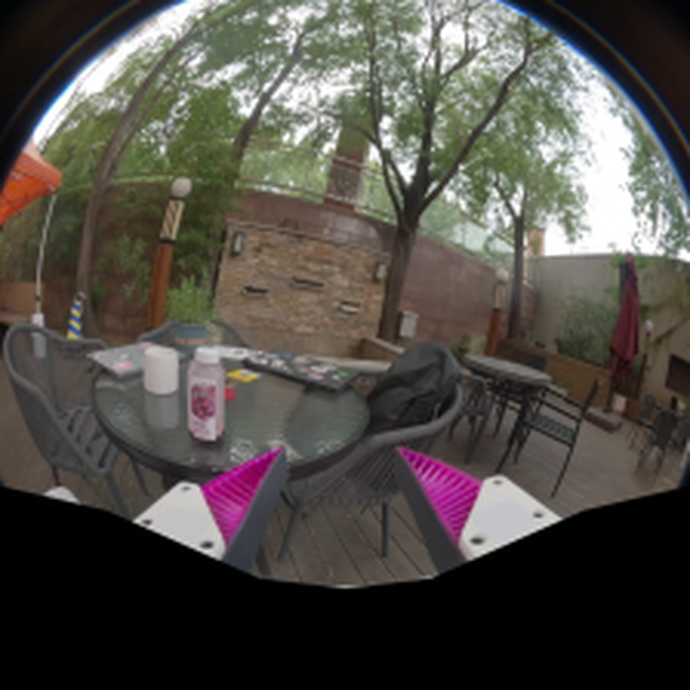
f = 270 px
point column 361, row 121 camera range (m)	3.00
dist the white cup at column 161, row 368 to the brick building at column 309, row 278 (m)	3.32
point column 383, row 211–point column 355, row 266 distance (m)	1.08
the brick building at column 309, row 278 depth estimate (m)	3.67
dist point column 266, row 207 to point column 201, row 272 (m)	1.30
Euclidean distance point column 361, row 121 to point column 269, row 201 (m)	1.92
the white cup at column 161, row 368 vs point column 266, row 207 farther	point column 266, row 207
